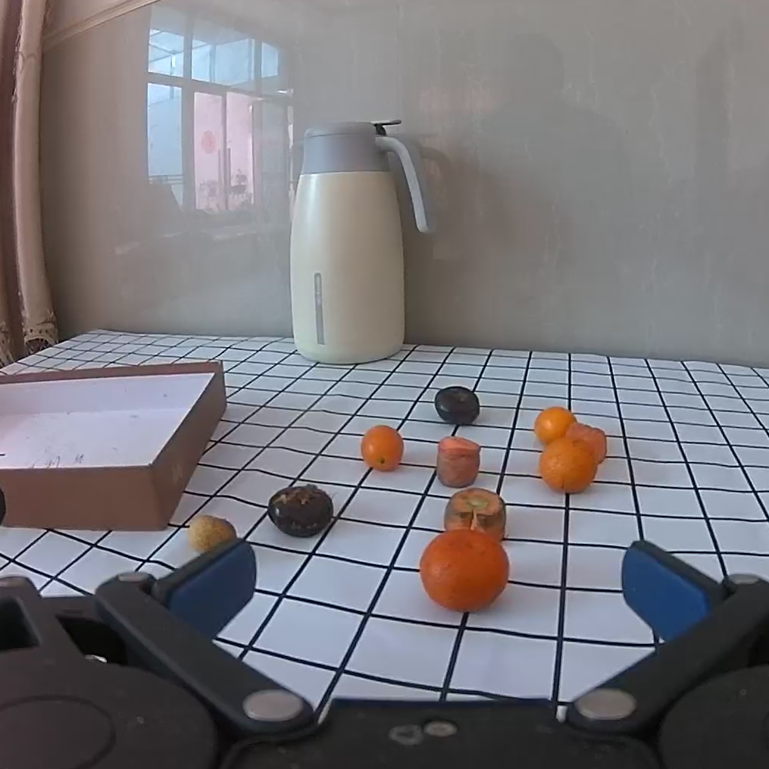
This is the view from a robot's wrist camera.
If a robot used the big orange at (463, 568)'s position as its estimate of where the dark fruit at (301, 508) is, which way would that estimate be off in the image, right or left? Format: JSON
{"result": "right"}

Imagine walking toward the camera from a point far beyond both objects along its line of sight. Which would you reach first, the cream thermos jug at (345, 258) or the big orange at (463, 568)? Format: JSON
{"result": "the cream thermos jug"}

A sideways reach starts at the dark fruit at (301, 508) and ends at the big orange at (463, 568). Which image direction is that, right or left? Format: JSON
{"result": "right"}

